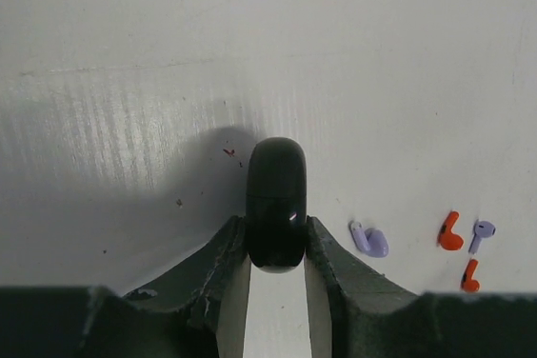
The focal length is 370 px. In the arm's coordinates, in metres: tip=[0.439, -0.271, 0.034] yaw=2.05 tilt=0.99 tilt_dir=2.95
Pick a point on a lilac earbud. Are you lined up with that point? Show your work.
Lilac earbud: pixel (369, 241)
Going straight down, the gripper lands at: (255, 216)
Error right in the image: about 0.082 m
Error up in the image: about -0.029 m
Image right, in the arm's axes = (cos(yaw), sin(yaw)) = (cos(2.05), sin(2.05)) = (-0.461, 0.887)
Image up, in the arm's axes = (-sin(yaw), cos(yaw)) = (-0.887, -0.461)
Move = error right * image right + error up * image up = 0.082 * (-0.461, 0.887) + (-0.029) * (-0.887, -0.461) = (-0.012, 0.086) m
Target = tip + move = (0.439, -0.271) + (-0.012, 0.086) = (0.427, -0.185) m
Distance to move = sqrt((-0.012)^2 + 0.086^2) = 0.087 m
Lined up (within 0.02 m)? 0.087 >= 0.02, so no
